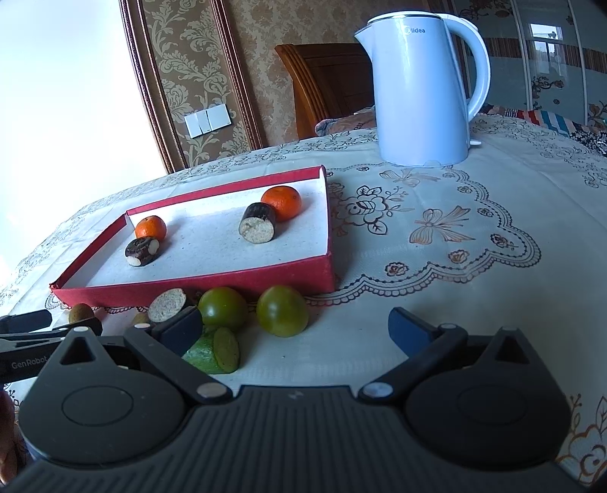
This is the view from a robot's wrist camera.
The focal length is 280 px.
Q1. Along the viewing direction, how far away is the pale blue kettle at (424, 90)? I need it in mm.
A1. ~319 millimetres

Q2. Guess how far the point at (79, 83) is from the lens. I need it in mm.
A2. ~671 millimetres

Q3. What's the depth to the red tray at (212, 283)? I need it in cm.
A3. ~19.6 centimetres

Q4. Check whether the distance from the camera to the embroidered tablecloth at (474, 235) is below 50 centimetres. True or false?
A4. true

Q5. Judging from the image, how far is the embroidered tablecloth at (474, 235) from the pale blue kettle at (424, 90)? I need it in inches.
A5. ~9.0 inches

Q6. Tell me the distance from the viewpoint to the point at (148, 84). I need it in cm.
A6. ~78.2 centimetres

